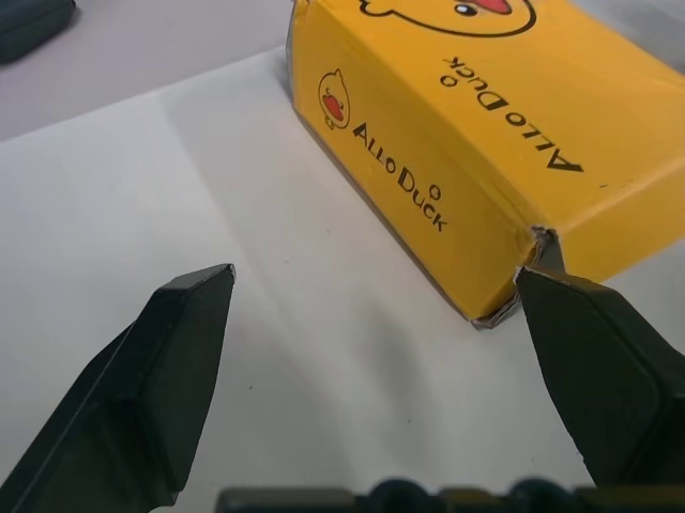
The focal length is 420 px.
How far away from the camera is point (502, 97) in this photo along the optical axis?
0.168 metres

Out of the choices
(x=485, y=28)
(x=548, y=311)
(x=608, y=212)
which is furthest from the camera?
(x=485, y=28)

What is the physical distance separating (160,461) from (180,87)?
24.6 cm

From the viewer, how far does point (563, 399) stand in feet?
0.262

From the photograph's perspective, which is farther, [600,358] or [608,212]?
[608,212]

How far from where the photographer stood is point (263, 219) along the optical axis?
20.8 cm

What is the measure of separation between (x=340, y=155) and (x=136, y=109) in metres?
0.125

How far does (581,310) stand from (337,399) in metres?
0.107

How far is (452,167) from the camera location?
0.159 m

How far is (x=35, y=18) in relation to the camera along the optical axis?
250 mm

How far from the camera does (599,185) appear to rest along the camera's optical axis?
14.5cm

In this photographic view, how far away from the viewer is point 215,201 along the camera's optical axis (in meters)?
0.212

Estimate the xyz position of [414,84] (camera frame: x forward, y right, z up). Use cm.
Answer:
(16.8, 2.9, 7.0)

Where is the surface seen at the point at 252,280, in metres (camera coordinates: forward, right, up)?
(0.189, -0.040, -0.010)

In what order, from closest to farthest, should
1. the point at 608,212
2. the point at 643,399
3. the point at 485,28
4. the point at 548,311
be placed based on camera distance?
the point at 643,399, the point at 548,311, the point at 608,212, the point at 485,28

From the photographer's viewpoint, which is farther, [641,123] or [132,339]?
[641,123]

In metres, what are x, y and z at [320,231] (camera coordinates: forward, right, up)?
(0.208, -0.011, 0.014)

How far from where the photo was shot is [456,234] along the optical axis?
16.8 centimetres

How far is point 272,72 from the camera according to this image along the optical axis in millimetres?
272

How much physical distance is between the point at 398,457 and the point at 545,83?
162 millimetres

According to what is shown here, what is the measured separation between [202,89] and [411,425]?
0.225 meters

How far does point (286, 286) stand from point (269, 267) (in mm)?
13

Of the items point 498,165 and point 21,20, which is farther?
point 21,20
